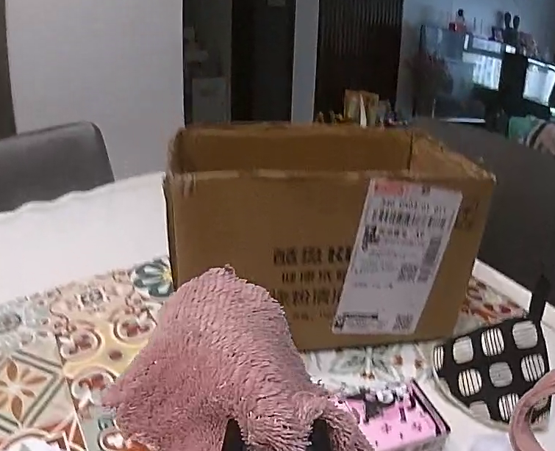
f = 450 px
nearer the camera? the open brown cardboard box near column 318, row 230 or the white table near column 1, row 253 open brown cardboard box
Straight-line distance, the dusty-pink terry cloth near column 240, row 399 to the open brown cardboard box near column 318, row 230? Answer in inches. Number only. 7.8
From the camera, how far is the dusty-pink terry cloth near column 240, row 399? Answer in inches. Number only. 4.3
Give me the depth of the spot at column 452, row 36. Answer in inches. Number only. 115.9
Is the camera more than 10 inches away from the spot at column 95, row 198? Yes.
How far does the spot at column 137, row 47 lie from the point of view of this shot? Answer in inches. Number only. 54.7
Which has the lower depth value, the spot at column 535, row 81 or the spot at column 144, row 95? spot at column 144, row 95
